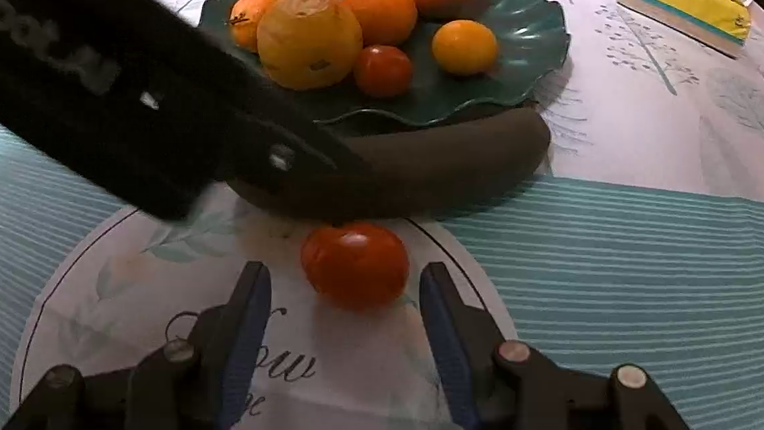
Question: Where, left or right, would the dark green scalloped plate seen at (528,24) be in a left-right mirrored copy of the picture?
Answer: Left

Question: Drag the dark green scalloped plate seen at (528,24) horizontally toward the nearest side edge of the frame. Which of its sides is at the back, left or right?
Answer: Left

